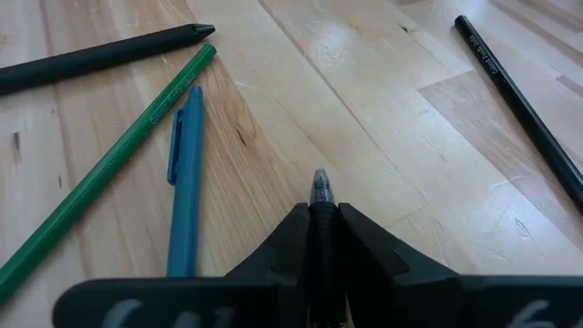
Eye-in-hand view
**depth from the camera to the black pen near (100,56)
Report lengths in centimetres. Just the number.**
11

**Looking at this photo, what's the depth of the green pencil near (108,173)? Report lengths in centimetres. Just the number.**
9

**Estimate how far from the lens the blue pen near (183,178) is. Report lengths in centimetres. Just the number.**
9

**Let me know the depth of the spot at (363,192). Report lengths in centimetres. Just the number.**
10

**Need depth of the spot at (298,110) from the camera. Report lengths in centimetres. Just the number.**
11

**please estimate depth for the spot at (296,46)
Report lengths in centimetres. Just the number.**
13

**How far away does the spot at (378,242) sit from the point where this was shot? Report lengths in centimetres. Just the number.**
7

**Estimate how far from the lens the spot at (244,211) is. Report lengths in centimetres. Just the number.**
9

